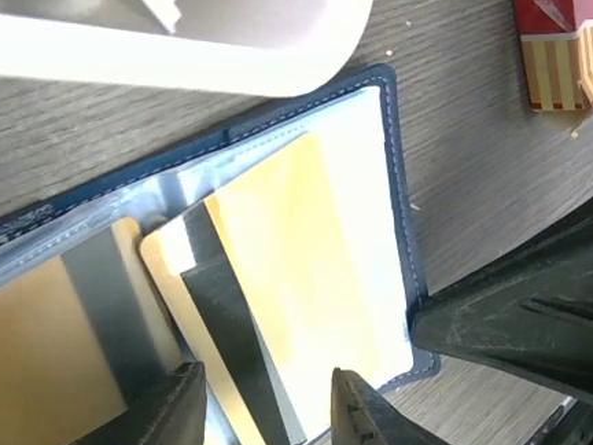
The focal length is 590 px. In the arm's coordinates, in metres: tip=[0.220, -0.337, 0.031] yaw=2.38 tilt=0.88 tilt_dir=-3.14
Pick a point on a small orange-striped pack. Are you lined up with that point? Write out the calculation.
Small orange-striped pack: at (588, 15)
Spot straight below the gripper: (231, 364)
Error right in the picture ~ 0.141 m
Error up in the picture ~ 0.097 m
Picture right, in the arm's axes = (cos(yaw), sin(yaw)) = (cos(2.38), sin(2.38)) = (-0.724, 0.690)
Picture up, in the arm's axes = (-sin(yaw), cos(yaw)) = (-0.690, -0.724)
Move = error right * picture right + error up * picture up = 0.141 * (-0.724, 0.690) + 0.097 * (-0.690, -0.724) = (-0.169, 0.027) m
Target = tip + move = (0.220, -0.337) + (-0.169, 0.027) = (0.051, -0.310) m
Distance to move = sqrt((-0.169)**2 + 0.027**2) = 0.171 m
Lined up (within 0.02 m)? 0.171 >= 0.02, so no
